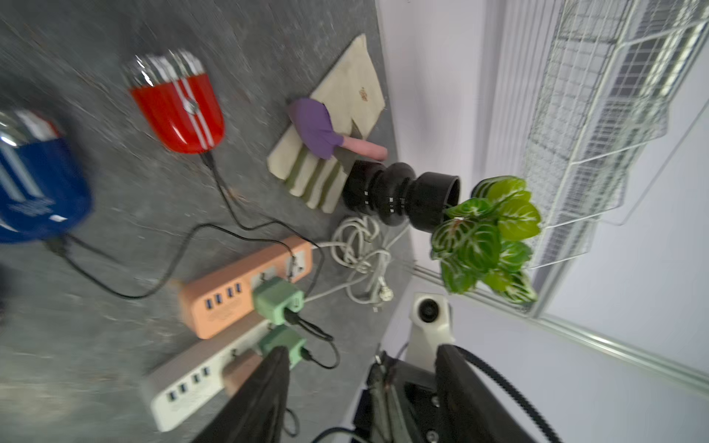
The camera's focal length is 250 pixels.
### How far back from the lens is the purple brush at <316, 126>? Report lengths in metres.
That's 0.343 m.

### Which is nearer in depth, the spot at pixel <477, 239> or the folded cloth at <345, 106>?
Looks like the spot at pixel <477, 239>.

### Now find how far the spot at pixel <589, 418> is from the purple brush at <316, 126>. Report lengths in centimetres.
That's roughly 91.6 cm.

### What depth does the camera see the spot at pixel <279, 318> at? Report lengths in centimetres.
I'd say 27.2 cm.

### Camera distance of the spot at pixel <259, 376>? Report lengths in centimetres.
Roughly 7.7 cm.

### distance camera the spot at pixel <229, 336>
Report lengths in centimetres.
The depth is 28.8 cm.

